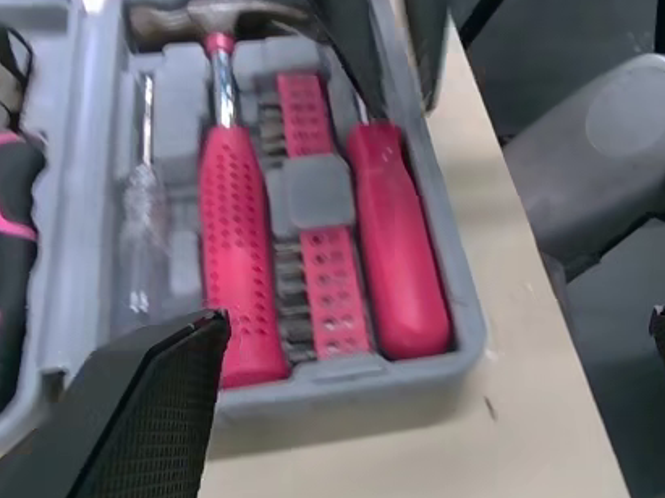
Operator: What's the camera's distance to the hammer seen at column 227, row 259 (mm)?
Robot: 210 millimetres
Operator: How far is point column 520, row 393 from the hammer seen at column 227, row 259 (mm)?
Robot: 103 millimetres
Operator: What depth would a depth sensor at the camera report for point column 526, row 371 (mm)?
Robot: 200 millimetres
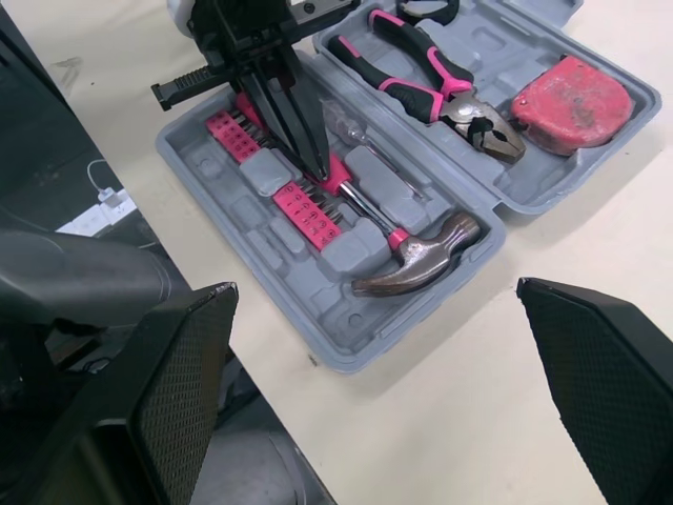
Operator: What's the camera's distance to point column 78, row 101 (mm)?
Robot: 316 millimetres
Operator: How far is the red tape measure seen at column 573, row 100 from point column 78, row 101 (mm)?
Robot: 347 millimetres
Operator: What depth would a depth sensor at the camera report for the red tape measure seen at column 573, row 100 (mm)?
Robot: 241 millimetres
